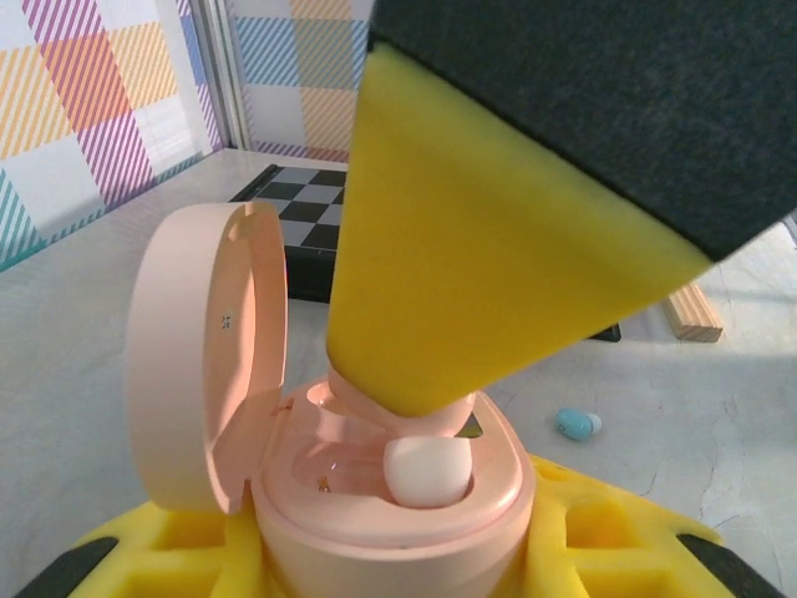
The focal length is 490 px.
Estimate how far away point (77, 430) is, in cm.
30.5
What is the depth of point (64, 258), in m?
0.475
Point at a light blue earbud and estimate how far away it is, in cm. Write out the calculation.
Position in the image: (577, 424)
Endpoints: (556, 419), (598, 431)
Span in the image = √((598 - 556)² + (431 - 419)²) = 44 px
Physical span ≈ 2.5 cm
Depth = focal length · physical span / span in the image = 490 · 2.5 / 44 = 27.8 cm
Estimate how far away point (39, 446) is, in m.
0.296
